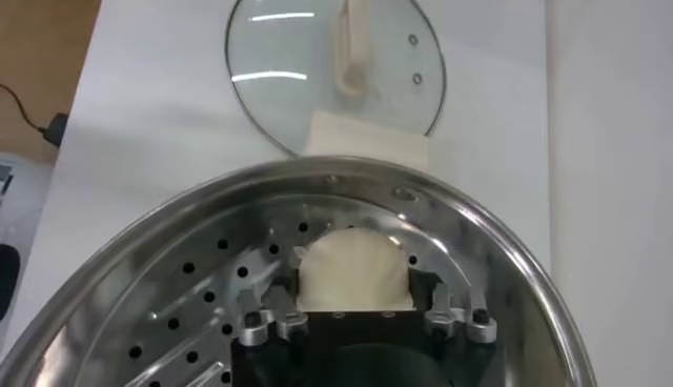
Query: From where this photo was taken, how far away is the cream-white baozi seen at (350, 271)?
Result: ~22.2 cm
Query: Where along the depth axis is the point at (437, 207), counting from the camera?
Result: ~23.3 cm
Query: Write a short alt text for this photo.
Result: Gripper holding a cream-coloured bun over a steamer
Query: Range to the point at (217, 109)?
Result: ~39.4 cm
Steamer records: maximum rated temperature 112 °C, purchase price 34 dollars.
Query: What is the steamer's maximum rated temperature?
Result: The steamer's maximum rated temperature is 112 °C.
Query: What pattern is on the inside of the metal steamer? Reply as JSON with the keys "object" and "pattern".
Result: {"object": "metal steamer", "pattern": "round holes"}
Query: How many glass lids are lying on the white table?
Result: There is one glass lid on the table.
